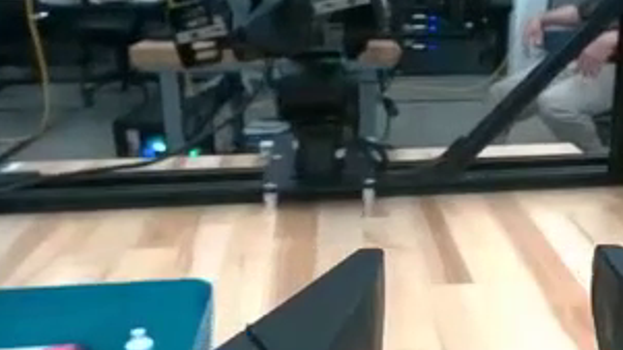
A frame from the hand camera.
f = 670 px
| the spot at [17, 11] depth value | 4429 millimeters |
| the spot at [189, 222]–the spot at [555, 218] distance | 384 millimeters |
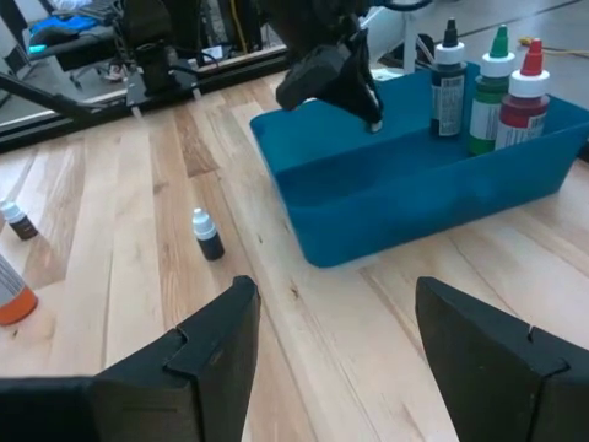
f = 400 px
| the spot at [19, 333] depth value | 327 millimeters |
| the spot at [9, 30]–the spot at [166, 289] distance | 5229 millimeters |
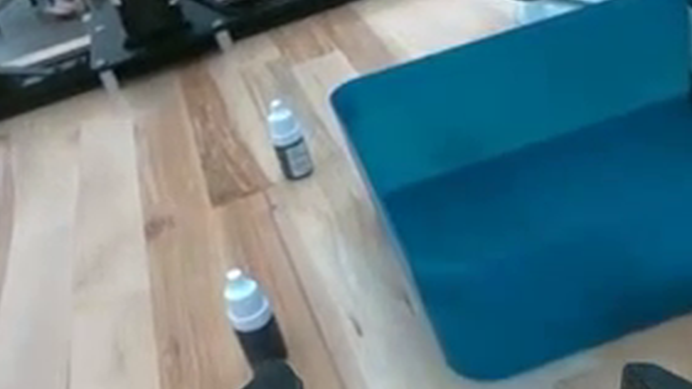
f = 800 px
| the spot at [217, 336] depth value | 389 millimeters |
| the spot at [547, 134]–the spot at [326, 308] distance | 173 millimeters |
